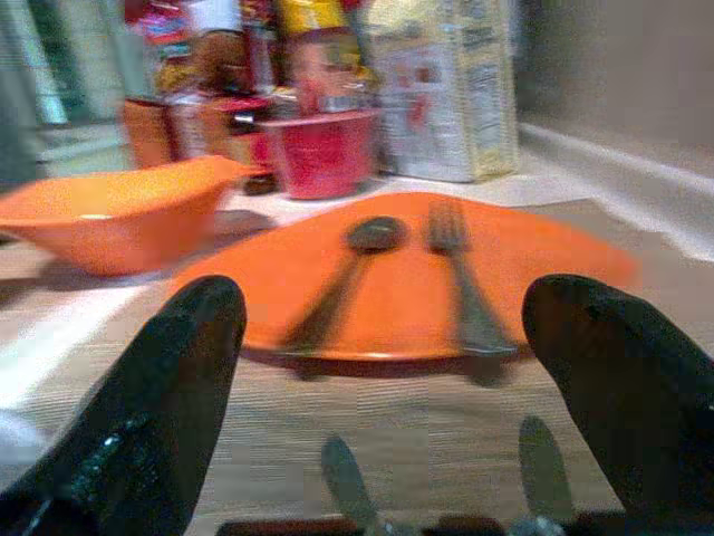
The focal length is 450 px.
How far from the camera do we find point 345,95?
0.439 m

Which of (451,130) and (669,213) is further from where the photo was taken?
(451,130)

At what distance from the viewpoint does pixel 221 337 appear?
8.8 centimetres

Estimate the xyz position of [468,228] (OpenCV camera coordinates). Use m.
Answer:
(0.071, -0.024, 0.294)

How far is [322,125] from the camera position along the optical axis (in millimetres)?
434

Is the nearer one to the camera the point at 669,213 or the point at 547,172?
the point at 669,213

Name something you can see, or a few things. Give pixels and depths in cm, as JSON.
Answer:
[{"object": "dark spoon", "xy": [374, 235], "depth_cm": 30.1}]

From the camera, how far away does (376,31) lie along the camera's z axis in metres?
0.486

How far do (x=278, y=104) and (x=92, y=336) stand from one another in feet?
1.248

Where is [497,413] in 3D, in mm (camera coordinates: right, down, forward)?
(52, 56, 171)

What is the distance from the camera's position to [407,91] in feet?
1.571

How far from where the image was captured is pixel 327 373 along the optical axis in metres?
0.181

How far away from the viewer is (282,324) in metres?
0.199

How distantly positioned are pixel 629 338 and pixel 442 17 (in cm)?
41.1

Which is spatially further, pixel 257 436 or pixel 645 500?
pixel 257 436

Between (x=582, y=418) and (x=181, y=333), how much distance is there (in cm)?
7.6

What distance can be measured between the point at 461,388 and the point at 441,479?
0.048 metres

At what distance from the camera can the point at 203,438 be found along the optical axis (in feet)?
0.258
